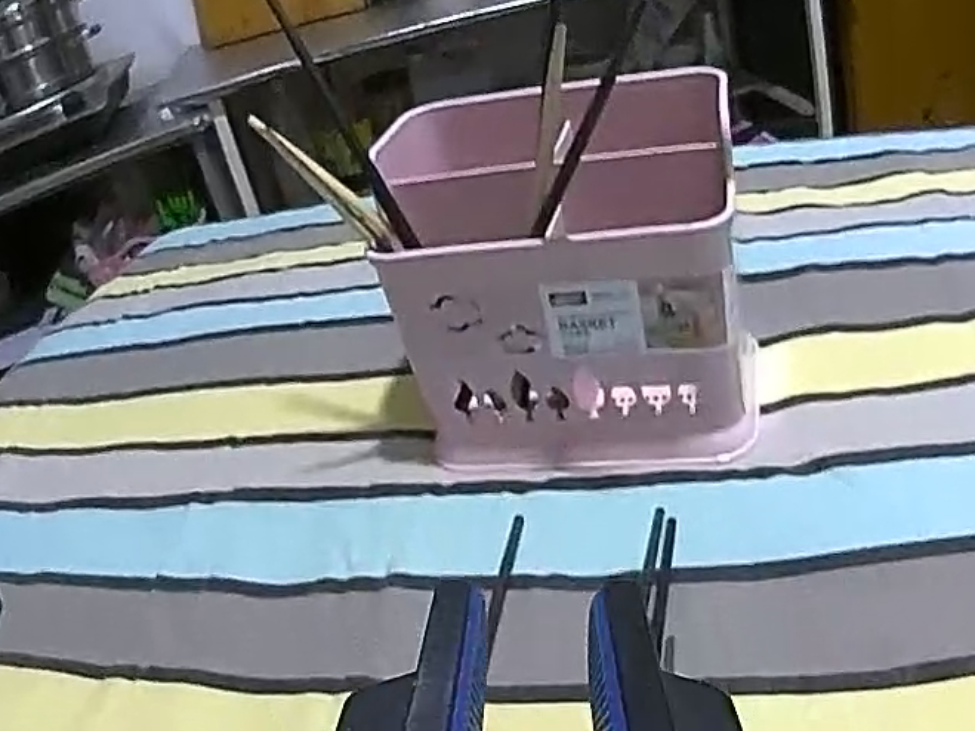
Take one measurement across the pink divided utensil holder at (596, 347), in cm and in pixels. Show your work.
Actual size ~ 13.8 cm
Edges: (387, 297), (732, 263)
Apparent size = sqrt((732 - 387)**2 + (297 - 263)**2) = 347 px
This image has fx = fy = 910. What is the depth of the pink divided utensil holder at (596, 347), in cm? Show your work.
Distance = focal length * actual size / apparent size = 910 * 13.8 / 347 = 36.2 cm
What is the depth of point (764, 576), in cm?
31.8
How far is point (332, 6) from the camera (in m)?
1.581
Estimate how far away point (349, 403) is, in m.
0.472
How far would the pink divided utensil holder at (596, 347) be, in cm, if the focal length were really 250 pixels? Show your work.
Distance = focal length * actual size / apparent size = 250 * 13.8 / 347 = 9.9 cm
